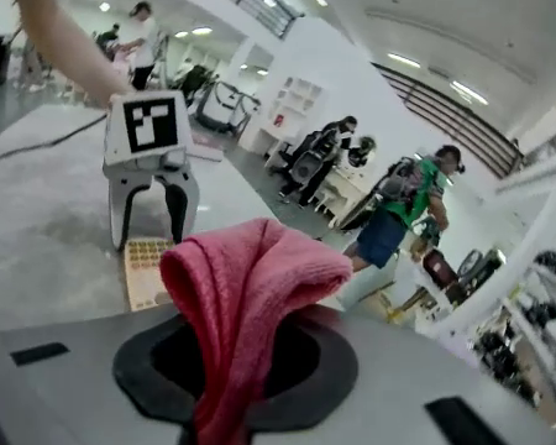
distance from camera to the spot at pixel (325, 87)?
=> around 303.7 cm
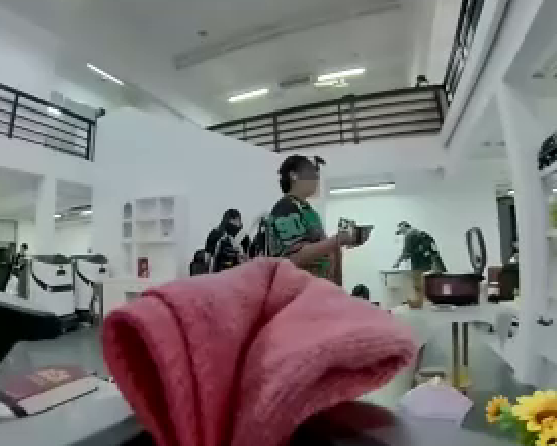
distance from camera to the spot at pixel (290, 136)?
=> around 524.3 cm
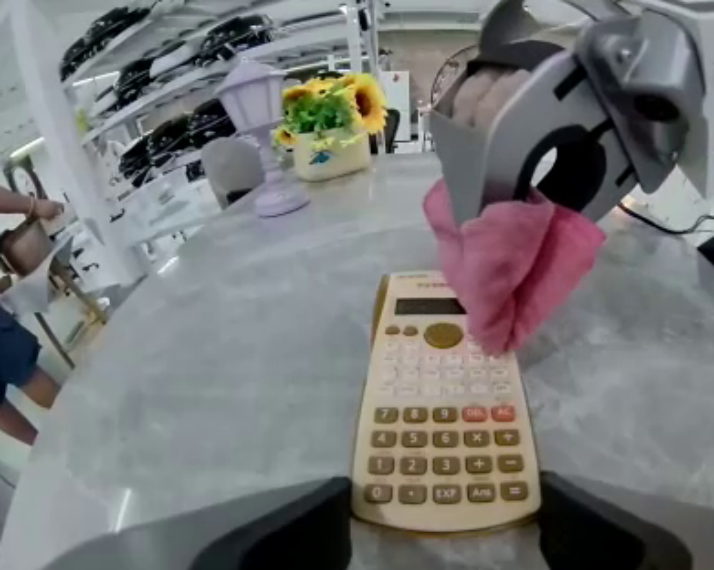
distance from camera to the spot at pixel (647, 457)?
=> around 6.6 cm
